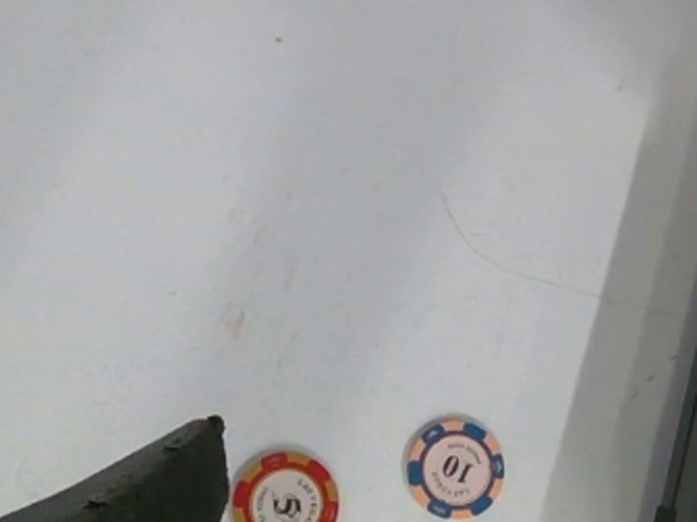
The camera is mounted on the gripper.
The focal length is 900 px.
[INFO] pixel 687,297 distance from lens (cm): 39.3
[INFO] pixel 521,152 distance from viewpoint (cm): 40.4
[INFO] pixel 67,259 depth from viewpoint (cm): 36.5
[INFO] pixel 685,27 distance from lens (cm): 43.7
